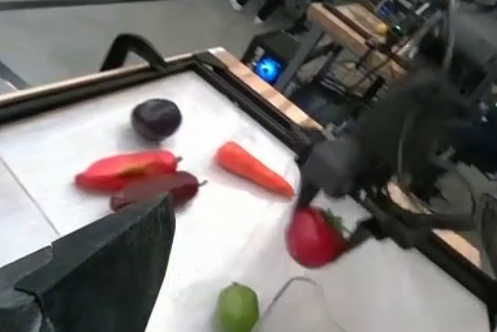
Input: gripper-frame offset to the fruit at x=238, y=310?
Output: 6.1 centimeters to the left, then 25.4 centimeters down, then 24.7 centimeters forward.
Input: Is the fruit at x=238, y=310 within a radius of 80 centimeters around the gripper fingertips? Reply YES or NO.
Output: YES.
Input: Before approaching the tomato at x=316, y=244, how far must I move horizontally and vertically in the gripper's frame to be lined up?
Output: 1.8 centimeters to the right, then 18.7 centimeters down.
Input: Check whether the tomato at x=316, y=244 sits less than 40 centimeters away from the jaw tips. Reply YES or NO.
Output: YES.
